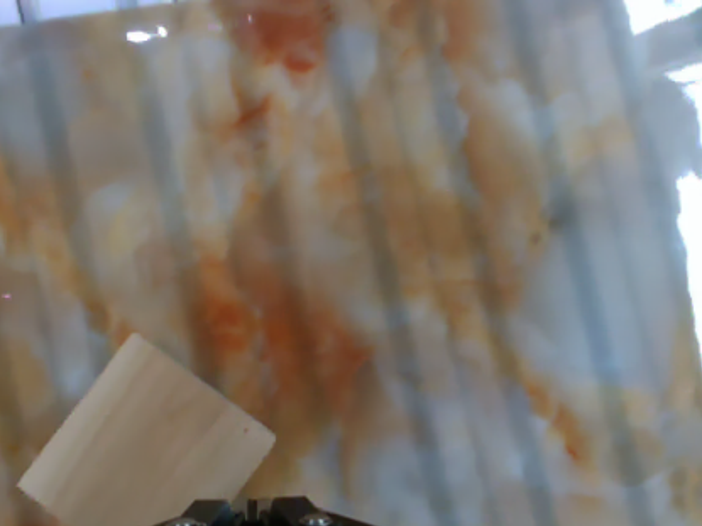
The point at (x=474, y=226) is 0 cm above the table.
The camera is 31 cm above the table.
